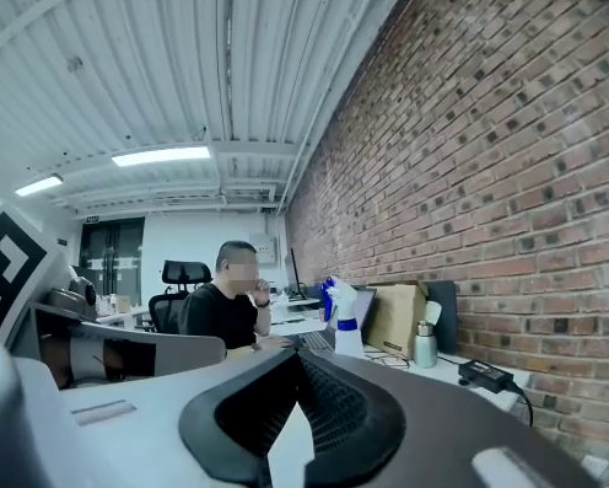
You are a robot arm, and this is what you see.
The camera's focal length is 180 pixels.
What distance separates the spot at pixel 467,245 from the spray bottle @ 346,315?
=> ~22.5 in
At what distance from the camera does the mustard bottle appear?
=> Can't see any mustard bottle
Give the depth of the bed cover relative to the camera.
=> Can't see any bed cover
